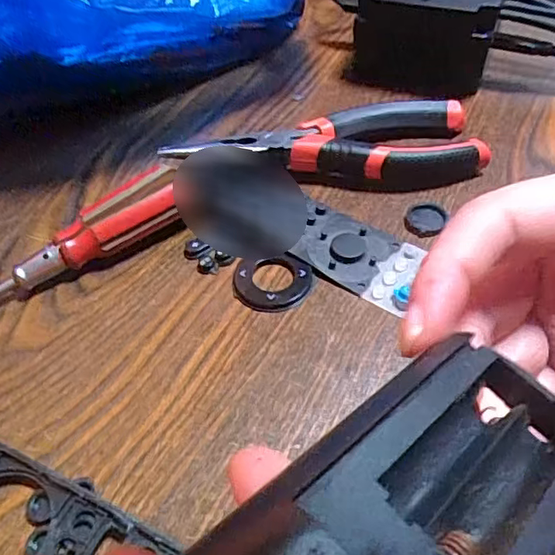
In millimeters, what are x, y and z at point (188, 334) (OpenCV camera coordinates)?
(-36, 23, 231)

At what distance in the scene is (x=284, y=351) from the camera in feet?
0.73

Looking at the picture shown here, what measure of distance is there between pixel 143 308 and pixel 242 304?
0.04 metres

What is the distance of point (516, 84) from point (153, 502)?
29.5cm

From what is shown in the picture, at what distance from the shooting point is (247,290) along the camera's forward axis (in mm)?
239

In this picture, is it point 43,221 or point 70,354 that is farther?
point 43,221

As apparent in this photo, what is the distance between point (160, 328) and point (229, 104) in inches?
6.37

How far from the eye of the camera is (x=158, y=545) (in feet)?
0.56

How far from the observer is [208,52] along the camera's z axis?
0.34 meters

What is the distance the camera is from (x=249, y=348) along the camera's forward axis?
0.22 meters

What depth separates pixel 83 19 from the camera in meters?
0.28

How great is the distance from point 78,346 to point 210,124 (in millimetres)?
156

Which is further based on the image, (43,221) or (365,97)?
(365,97)

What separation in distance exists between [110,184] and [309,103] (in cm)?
12.3

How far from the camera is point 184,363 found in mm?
222

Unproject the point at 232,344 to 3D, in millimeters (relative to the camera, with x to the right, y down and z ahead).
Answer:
(-18, 27, 226)

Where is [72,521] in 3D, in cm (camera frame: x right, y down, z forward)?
(-6.5, 7.7, 17.9)

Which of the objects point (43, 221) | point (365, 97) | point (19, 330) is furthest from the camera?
point (365, 97)

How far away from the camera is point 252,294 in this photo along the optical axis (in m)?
0.24

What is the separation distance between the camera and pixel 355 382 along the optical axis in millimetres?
212

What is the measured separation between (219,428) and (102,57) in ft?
0.69

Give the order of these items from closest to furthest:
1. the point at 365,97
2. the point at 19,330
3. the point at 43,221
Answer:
the point at 19,330
the point at 43,221
the point at 365,97

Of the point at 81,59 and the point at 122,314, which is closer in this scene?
the point at 122,314
